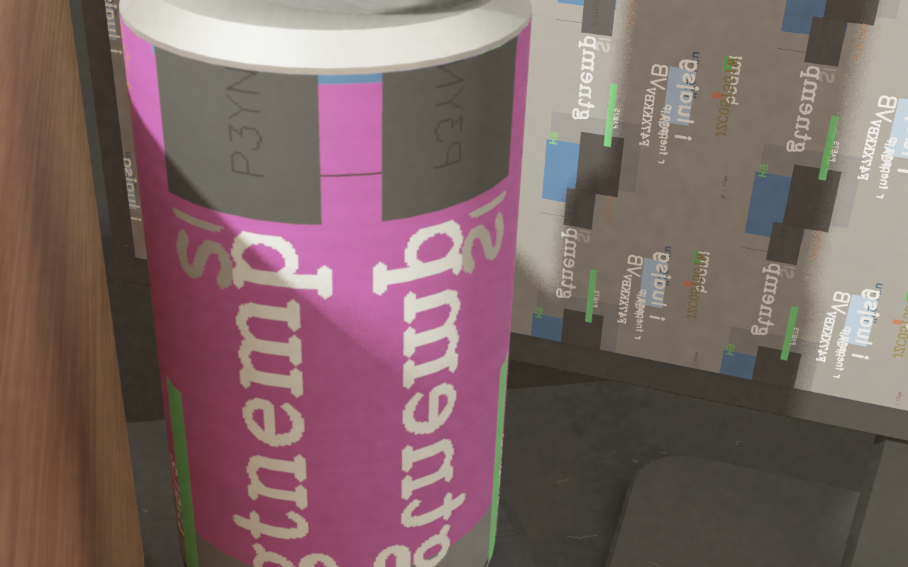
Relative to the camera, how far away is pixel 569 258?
36.8 cm

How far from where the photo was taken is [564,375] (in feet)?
2.520

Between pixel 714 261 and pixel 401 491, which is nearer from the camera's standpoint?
pixel 401 491

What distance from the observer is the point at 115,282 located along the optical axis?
2.204 ft

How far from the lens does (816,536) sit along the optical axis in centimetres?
45.7

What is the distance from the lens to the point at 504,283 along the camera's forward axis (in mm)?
207

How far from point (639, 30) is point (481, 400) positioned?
6.00 inches

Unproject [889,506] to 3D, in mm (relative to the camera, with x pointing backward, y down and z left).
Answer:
(-388, 73, -142)

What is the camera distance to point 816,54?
1.033 feet

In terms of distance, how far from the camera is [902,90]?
0.313m

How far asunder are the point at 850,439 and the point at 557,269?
223 mm

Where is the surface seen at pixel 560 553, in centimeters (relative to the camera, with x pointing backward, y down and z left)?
(-45.9, 10.4, -4.1)

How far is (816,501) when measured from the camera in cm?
47.5

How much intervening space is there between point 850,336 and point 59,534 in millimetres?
246

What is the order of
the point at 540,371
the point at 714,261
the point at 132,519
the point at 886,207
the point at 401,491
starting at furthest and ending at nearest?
1. the point at 540,371
2. the point at 132,519
3. the point at 714,261
4. the point at 886,207
5. the point at 401,491

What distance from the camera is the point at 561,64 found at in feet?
1.109

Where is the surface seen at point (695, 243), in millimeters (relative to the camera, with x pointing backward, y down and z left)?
(-352, -12, -71)

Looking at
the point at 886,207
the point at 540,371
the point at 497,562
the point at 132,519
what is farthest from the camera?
the point at 540,371

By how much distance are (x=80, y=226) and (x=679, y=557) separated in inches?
10.21

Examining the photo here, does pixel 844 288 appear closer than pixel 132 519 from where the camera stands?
Yes

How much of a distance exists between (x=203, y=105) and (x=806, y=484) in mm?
375

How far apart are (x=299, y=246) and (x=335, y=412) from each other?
0.103 ft

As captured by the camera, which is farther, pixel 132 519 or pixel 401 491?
pixel 132 519
